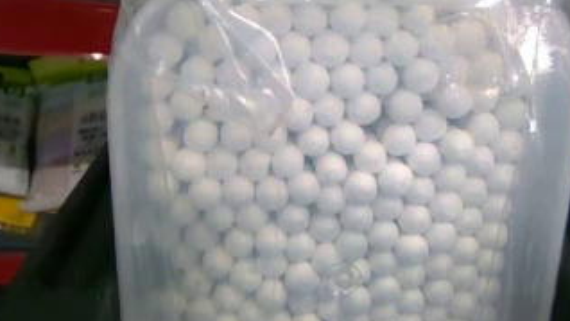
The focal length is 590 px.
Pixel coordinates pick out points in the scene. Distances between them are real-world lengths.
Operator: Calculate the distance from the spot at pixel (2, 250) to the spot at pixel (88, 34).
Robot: roughly 40.1 centimeters
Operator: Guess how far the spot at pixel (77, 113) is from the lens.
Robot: roughly 72.2 centimeters
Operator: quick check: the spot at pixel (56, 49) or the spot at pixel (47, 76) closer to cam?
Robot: the spot at pixel (56, 49)
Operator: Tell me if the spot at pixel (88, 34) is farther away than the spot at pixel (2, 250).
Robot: no
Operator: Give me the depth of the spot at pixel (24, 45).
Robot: roughly 37.0 centimeters
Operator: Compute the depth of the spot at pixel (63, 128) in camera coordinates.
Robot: roughly 71.5 centimeters
